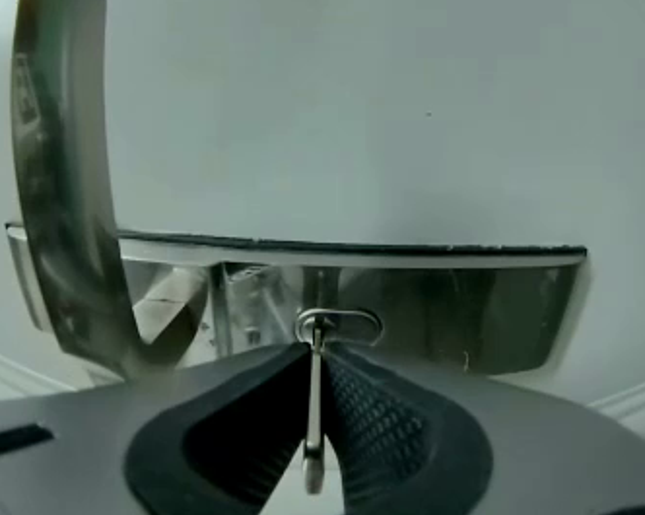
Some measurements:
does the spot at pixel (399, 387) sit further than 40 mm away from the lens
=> yep
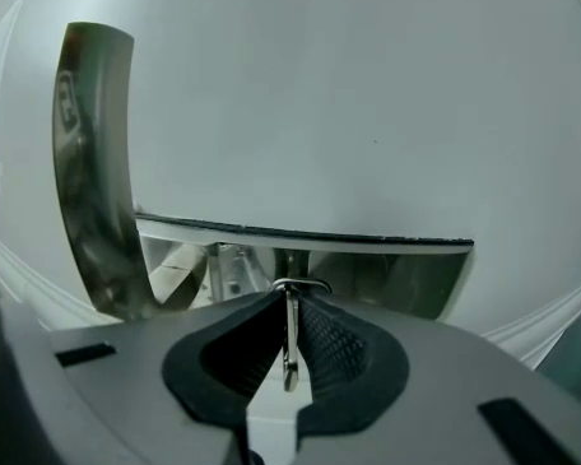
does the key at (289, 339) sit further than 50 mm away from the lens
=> yep
